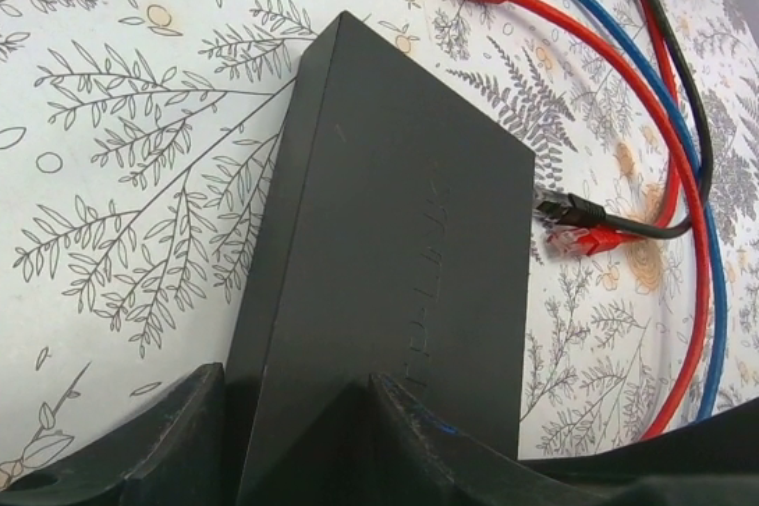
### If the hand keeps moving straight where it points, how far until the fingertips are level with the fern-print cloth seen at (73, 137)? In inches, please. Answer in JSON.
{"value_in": 1.8}

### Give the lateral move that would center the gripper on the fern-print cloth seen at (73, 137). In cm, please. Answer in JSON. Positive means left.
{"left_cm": 6.0}

